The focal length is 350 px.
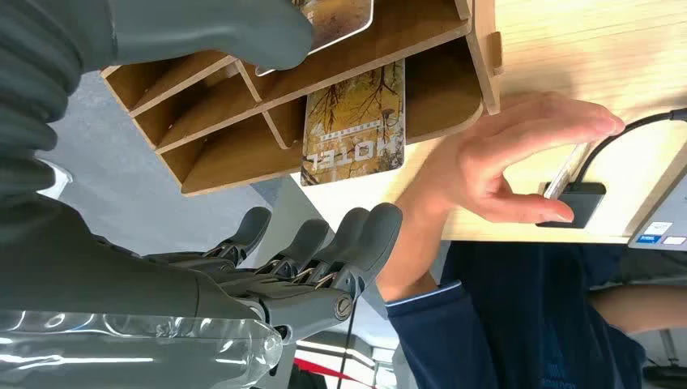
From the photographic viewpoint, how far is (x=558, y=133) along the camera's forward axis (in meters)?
0.185

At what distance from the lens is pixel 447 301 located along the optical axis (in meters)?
0.402
